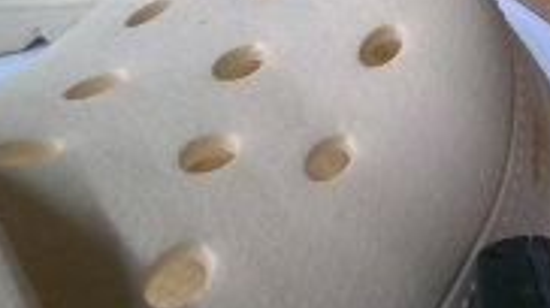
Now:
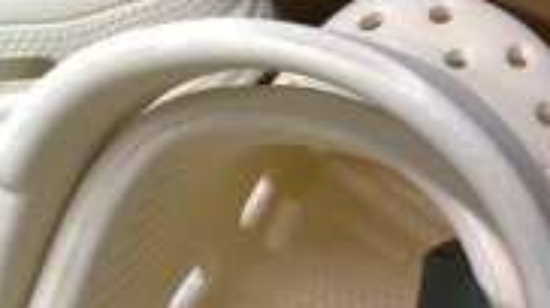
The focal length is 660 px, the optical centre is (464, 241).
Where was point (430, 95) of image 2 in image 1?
moved
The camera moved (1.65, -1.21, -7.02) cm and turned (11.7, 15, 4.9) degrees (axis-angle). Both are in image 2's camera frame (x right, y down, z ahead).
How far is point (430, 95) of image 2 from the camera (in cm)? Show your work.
Same point in image 1: it moved, so can't triangulate
Depth by eye: about 8.3 cm
